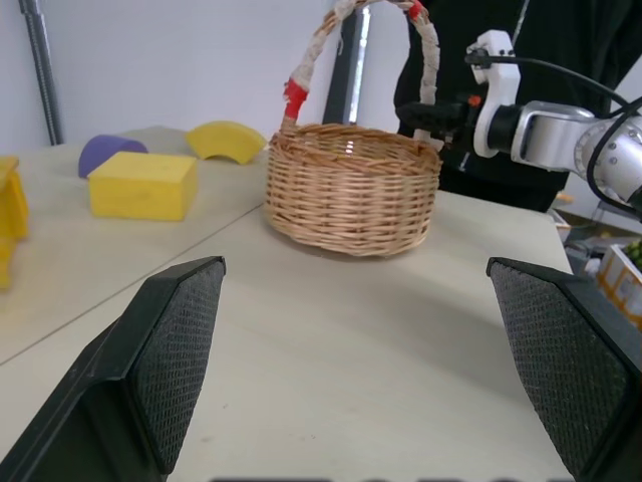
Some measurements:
(1) Which one is closer to the lens, pixel [431, 193] or pixel [564, 332], in this image?
Solution: Pixel [564, 332], I think.
(2) Pixel [374, 233] or pixel [140, 398]: which one is nearer the camera?
Solution: Pixel [140, 398], I think.
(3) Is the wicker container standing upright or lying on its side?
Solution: The wicker container is standing upright.
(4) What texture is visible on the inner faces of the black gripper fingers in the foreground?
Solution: A fine, mesh-like texture
(5) Is it pixel [145, 321] or pixel [186, 195] that's farther from the camera?
Solution: pixel [186, 195]
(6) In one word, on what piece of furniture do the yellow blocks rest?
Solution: Table
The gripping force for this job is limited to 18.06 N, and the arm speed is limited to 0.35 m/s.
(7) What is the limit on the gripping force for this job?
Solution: 18.06 N
(8) Depth to the point seen at [351, 191], please.
Solution: Roughly 38.8 cm.
